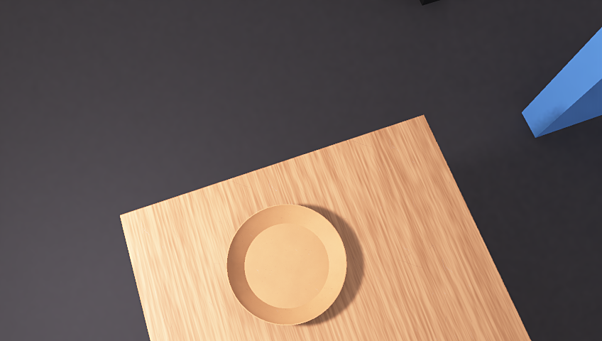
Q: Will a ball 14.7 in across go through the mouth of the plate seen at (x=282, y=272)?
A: no
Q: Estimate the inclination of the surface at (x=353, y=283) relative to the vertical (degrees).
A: 90
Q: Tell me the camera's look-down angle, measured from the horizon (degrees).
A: 71
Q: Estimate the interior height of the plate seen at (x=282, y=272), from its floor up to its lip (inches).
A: 1.3
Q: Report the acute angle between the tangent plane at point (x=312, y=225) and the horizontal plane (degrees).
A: 41
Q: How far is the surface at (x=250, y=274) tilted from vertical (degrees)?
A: 90
